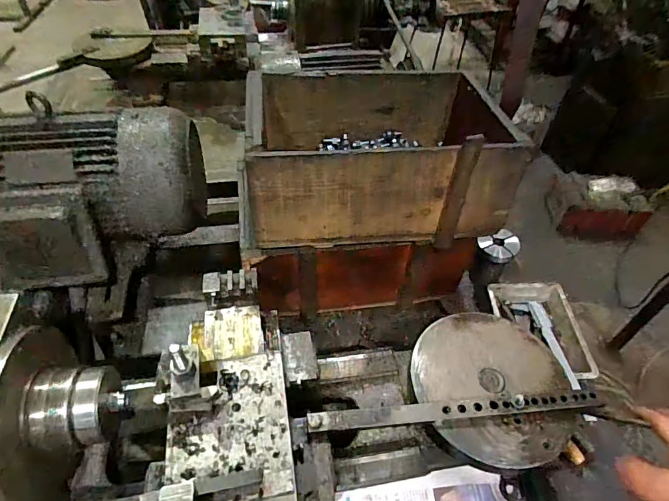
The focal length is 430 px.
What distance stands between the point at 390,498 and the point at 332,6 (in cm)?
109.9

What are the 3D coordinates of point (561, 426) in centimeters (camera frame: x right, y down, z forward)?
(25.2, 19.5, 47.8)

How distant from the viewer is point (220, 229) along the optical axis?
0.872 m

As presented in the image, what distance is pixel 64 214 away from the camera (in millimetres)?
527

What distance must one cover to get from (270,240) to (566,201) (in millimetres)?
1868

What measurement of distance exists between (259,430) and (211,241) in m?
0.537

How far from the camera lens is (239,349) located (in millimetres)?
507

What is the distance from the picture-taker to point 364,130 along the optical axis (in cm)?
73.0

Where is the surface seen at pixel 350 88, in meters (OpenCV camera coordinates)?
(0.026, -0.258, 0.685)

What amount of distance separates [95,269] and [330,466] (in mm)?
394

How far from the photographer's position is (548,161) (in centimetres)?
218.2

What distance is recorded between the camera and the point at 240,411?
0.418 m

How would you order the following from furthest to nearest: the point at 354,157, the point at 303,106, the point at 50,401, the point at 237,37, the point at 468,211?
1. the point at 237,37
2. the point at 303,106
3. the point at 468,211
4. the point at 354,157
5. the point at 50,401

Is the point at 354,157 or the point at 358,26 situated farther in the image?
the point at 358,26

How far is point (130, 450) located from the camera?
58.7 centimetres

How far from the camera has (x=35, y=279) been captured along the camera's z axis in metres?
0.570

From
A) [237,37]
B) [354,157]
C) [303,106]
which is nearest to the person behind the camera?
[354,157]

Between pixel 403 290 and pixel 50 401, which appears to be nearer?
pixel 50 401

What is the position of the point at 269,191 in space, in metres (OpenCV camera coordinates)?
(-0.079, -0.072, 0.523)

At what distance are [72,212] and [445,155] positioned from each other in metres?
0.464

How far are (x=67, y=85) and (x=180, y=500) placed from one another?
1.356 meters

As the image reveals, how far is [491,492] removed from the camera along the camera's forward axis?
1.774 feet
